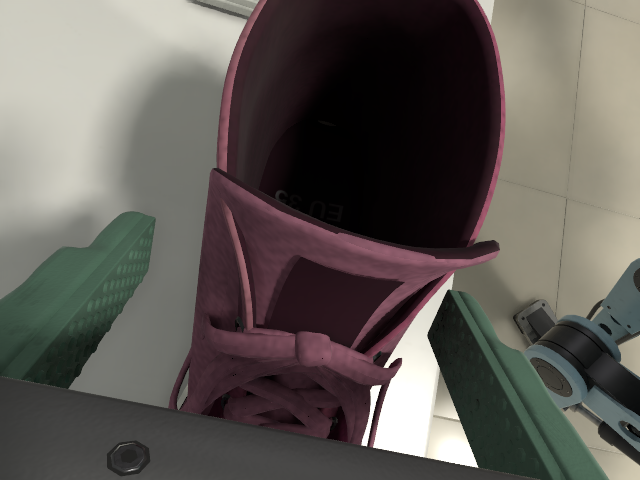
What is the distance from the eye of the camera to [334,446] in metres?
0.063

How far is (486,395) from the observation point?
11.7 cm

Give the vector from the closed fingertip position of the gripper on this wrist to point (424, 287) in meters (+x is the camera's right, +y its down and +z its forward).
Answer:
(0.031, -0.002, -0.045)

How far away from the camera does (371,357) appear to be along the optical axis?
12.0 cm

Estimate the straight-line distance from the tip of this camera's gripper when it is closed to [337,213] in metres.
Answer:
0.067

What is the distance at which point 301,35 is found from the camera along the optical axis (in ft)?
0.468

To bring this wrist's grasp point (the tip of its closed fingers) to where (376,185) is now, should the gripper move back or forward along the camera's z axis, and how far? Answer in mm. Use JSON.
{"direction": "forward", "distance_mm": 43}

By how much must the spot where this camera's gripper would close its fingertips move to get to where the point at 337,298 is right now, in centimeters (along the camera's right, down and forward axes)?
(1.0, 0.0, -5.2)

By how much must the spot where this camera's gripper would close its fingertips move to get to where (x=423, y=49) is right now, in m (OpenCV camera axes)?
(0.038, -0.071, -0.013)

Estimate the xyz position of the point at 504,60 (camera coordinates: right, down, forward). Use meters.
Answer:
(0.502, -0.489, 1.250)

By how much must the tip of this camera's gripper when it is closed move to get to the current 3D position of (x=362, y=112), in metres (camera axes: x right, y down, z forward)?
(0.025, -0.068, 0.046)

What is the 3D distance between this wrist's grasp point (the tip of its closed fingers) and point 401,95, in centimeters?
7.5

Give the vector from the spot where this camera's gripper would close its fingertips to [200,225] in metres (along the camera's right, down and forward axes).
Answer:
(-0.053, -0.020, 0.076)

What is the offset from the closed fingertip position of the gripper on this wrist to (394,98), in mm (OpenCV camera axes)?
(34, -66, 19)

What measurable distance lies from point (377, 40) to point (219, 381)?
114 millimetres

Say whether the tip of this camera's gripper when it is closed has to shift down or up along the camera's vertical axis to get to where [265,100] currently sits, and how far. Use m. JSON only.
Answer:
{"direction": "up", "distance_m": 0.060}

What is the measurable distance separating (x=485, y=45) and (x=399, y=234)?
6.3 cm

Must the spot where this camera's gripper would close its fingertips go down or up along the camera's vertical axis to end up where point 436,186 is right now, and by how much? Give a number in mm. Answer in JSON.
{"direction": "up", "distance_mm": 29}

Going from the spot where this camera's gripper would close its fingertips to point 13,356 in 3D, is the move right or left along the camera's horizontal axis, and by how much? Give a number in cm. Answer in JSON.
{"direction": "left", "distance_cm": 4.5}

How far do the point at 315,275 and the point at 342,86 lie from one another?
11.7 cm
